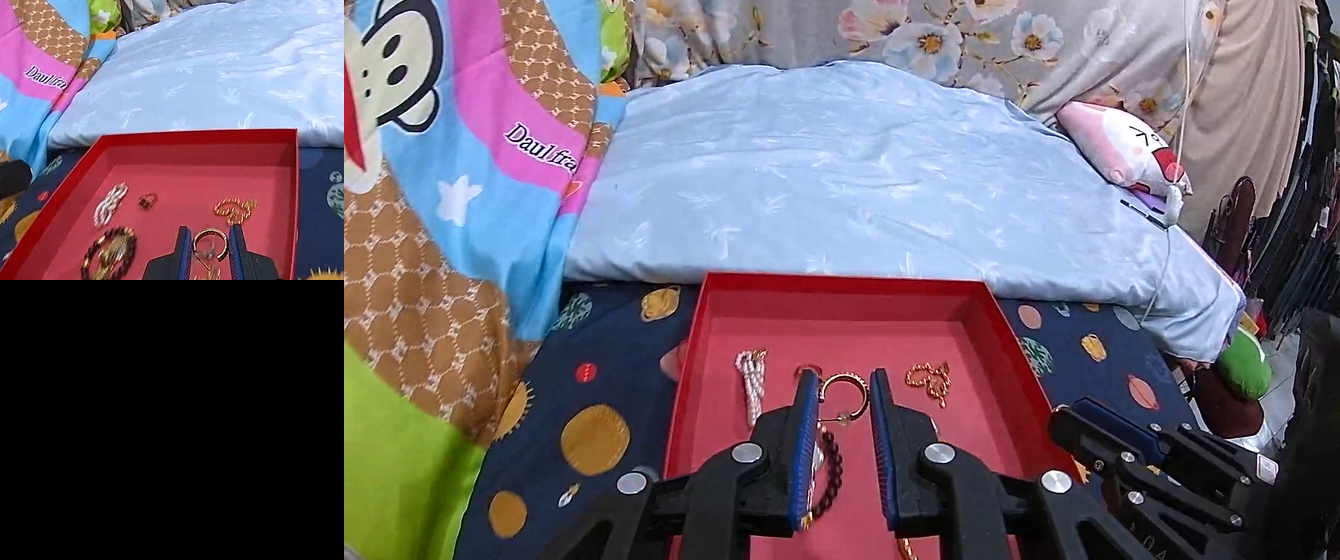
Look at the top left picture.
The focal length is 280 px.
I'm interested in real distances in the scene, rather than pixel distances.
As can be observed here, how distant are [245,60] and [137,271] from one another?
1.316 ft

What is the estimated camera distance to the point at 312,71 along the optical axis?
0.39 meters

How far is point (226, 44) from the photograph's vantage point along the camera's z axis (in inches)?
23.46

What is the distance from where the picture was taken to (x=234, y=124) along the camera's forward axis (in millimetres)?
320

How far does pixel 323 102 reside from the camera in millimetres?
307

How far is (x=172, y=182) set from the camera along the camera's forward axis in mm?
312

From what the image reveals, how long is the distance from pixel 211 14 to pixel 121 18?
1.064 feet

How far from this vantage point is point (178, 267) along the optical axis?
8.6cm

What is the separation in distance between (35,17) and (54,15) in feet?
0.17

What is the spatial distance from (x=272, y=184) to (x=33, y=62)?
567 millimetres

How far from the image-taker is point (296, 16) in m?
0.70

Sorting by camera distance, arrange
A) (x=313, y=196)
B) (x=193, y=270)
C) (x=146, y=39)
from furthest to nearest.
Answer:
(x=146, y=39) → (x=313, y=196) → (x=193, y=270)

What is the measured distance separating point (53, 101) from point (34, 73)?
11.8 cm

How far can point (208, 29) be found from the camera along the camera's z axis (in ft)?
2.51

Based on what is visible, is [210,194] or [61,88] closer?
[210,194]

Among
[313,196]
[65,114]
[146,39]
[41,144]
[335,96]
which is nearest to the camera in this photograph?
[313,196]

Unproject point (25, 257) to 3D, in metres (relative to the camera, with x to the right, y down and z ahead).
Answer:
(-0.149, 0.110, 0.230)

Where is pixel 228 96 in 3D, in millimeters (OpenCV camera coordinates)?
(78, -62, 381)

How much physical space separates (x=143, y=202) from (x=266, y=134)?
14.7cm

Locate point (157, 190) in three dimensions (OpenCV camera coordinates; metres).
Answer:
(-0.017, 0.056, 0.306)

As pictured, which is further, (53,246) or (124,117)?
(124,117)

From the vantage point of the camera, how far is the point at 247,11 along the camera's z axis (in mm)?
838

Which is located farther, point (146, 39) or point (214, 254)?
point (146, 39)
